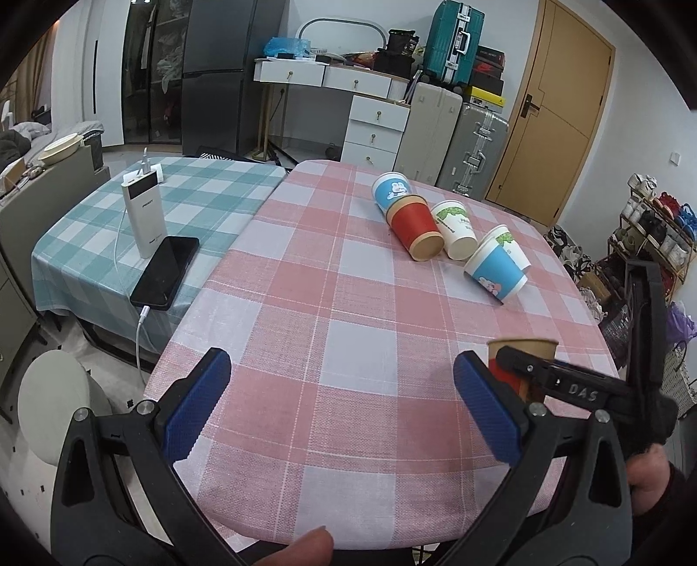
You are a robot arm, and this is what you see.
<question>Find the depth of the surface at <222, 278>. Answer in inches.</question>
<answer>Approx. 11.4 in</answer>
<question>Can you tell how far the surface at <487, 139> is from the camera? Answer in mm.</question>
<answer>Approx. 1345 mm</answer>
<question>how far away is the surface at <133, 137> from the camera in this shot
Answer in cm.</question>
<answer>Approx. 163.1 cm</answer>
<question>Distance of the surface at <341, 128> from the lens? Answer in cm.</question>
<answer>Approx. 189.9 cm</answer>
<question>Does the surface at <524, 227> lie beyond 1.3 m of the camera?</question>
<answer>No</answer>
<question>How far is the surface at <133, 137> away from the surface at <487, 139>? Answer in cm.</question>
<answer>Approx. 283.5 cm</answer>
